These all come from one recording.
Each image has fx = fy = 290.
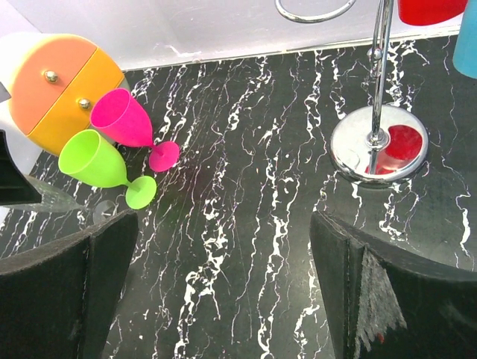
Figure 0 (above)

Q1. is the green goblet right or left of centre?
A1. Left.

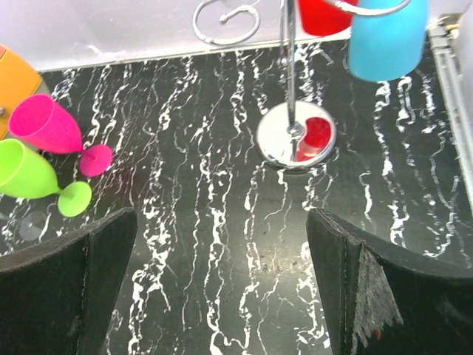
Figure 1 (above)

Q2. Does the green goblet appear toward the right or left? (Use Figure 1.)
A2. Left.

